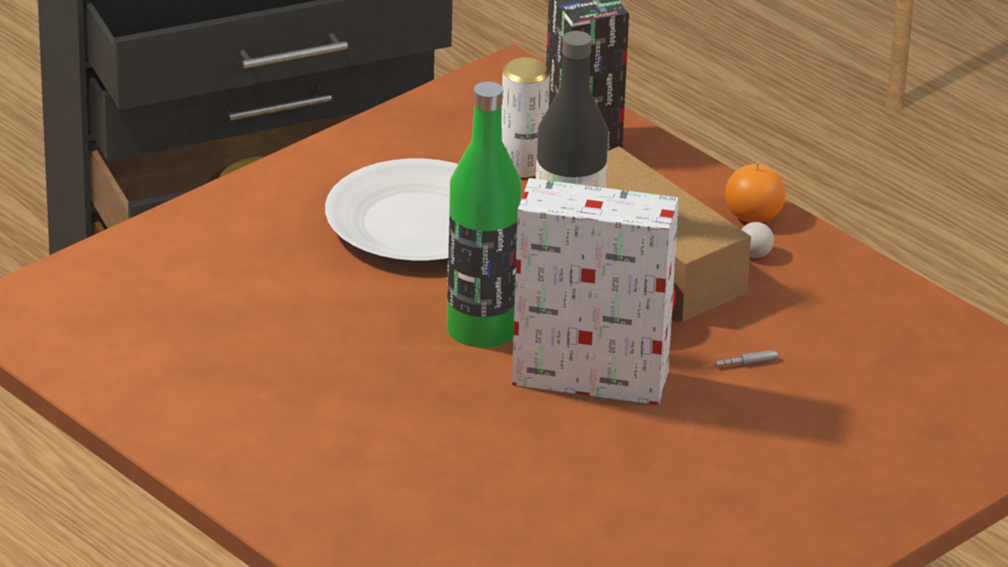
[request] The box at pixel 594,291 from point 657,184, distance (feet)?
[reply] Approx. 1.0 feet.
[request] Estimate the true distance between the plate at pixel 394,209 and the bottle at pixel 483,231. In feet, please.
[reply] Approx. 1.0 feet.
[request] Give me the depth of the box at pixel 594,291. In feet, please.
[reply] Approx. 13.5 feet.
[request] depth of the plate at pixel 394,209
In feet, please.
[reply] Approx. 14.7 feet.
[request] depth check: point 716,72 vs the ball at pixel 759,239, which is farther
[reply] Point 716,72.
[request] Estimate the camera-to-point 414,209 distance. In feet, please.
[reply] Approx. 14.7 feet.
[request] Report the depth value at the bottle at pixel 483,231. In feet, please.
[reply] Approx. 13.7 feet.
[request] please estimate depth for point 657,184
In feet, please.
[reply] Approx. 14.4 feet.
